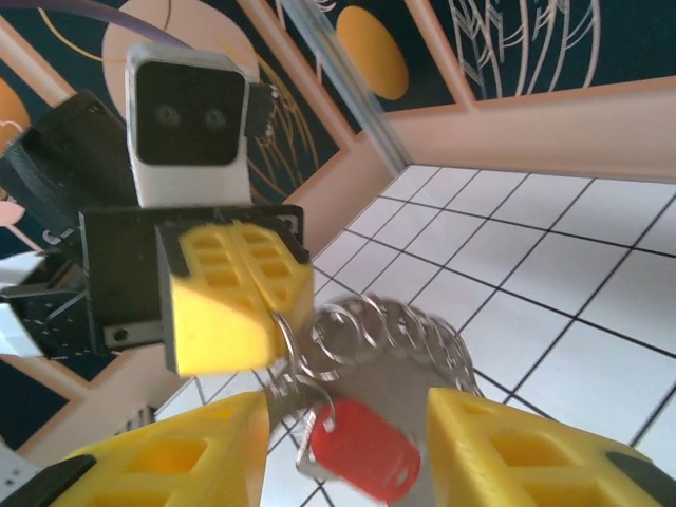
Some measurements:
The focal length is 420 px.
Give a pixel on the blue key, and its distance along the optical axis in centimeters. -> not in view
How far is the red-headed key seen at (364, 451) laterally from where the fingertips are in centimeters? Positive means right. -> 0.6
